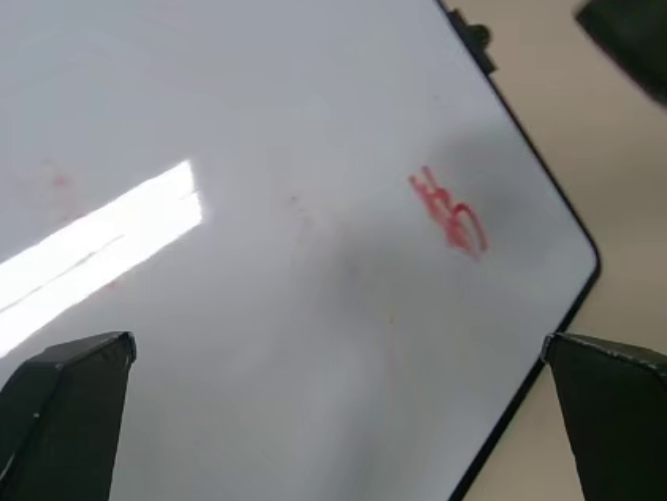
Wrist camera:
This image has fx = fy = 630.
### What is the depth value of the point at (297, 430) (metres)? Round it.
Approximately 0.17m.

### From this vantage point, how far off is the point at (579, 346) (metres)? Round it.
Approximately 0.10m.

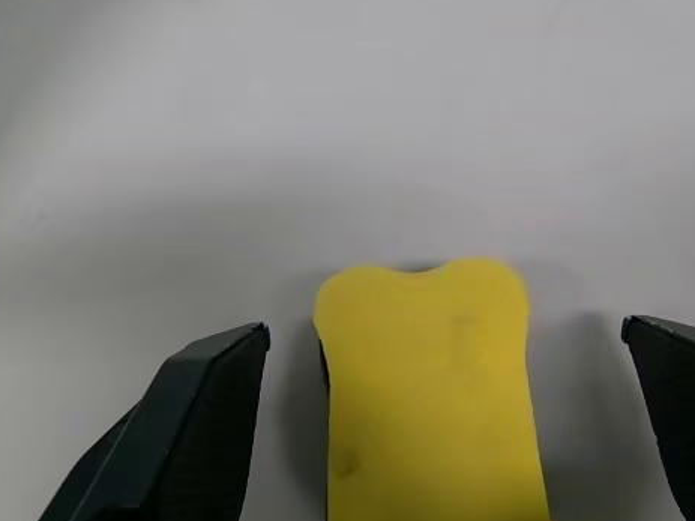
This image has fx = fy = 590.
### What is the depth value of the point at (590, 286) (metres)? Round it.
Approximately 0.11m.

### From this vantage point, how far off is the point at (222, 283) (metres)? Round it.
Approximately 0.12m.

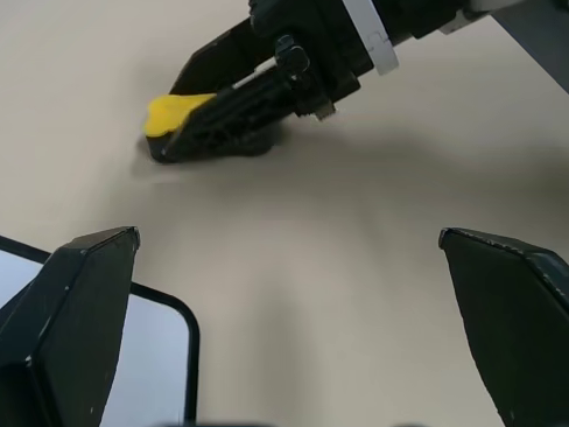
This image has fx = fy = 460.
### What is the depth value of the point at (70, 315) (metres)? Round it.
Approximately 0.06m.

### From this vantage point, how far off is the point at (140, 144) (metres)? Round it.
Approximately 0.27m.

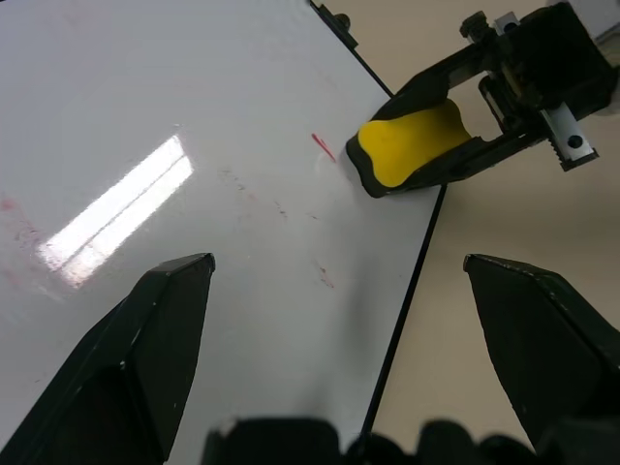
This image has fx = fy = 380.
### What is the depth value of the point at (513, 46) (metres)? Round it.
Approximately 0.17m.

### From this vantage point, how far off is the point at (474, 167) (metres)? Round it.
Approximately 0.19m.

